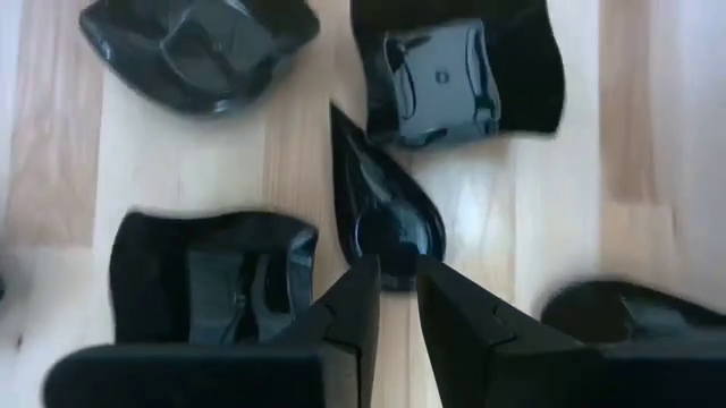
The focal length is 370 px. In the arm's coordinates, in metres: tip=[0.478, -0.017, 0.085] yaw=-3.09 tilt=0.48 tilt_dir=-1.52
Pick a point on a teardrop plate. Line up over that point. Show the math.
Teardrop plate: at (386, 215)
Where the gripper would land: (384, 260)
Offset right in the picture ~ 0.001 m
Offset up in the picture ~ 0.022 m
Picture right, in the arm's axes = (cos(yaw), sin(yaw)) = (cos(-3.09), sin(-3.09)) = (-0.999, -0.052)
Picture up, in the arm's axes = (-sin(yaw), cos(yaw)) = (0.052, -0.999)
Move = offset right * picture right + offset up * picture up = 0.001 * (-0.999, -0.052) + 0.022 * (0.052, -0.999) = (0.000, -0.022) m
Goal = tip + move = (0.478, -0.017) + (0.000, -0.022) = (0.478, -0.039) m
Length of the move = sqrt(0.000**2 + (-0.022)**2) = 0.022 m
Lined up before moving (within 0.02 m)? 0.022 >= 0.02, so no
